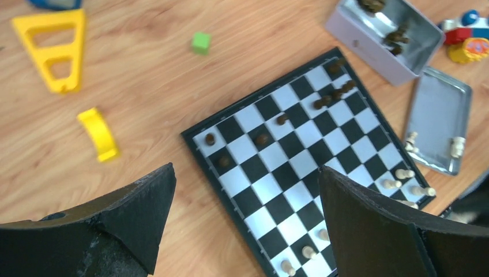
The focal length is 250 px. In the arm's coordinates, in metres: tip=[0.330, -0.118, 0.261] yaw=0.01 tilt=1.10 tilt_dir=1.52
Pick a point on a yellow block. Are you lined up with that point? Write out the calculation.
Yellow block: pixel (90, 118)
Spot straight below the gripper: (226, 183)
Gap right in the picture ≈ -0.197 m
Gap up in the picture ≈ 0.087 m
Picture right, in the arm's axes = (cos(yaw), sin(yaw)) = (cos(0.01), sin(0.01)) = (1.000, 0.010)
Picture up, in the arm's axes = (-sin(yaw), cos(yaw)) = (-0.010, 1.000)
Move = gap right × picture right + gap up × picture up = -0.197 × (1.000, 0.010) + 0.087 × (-0.010, 1.000) = (-0.198, 0.085) m
Target = tip + move = (0.330, -0.118) + (-0.198, 0.085) = (0.132, -0.033) m
Distance to move = √((-0.198)² + 0.085²) = 0.215 m
Lined up (within 0.02 m)? 0.215 ≥ 0.02, so no
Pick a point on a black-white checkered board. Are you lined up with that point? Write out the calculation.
Black-white checkered board: pixel (340, 135)
Spot straight below the gripper: (226, 183)
Gap right in the picture ≈ 0.188 m
Gap up in the picture ≈ 0.081 m
Picture right, in the arm's axes = (cos(yaw), sin(yaw)) = (cos(0.01), sin(0.01)) = (1.000, 0.010)
Picture up, in the arm's axes = (-sin(yaw), cos(yaw)) = (-0.010, 1.000)
Move = gap right × picture right + gap up × picture up = 0.188 × (1.000, 0.010) + 0.081 × (-0.010, 1.000) = (0.187, 0.083) m
Target = tip + move = (0.330, -0.118) + (0.187, 0.083) = (0.517, -0.035) m
Distance to move = √(0.187² + 0.083²) = 0.205 m
Lined up (within 0.02 m)? 0.205 ≥ 0.02, so no
